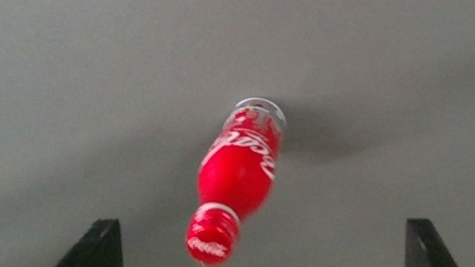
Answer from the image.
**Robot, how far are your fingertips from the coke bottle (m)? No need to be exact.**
0.16 metres

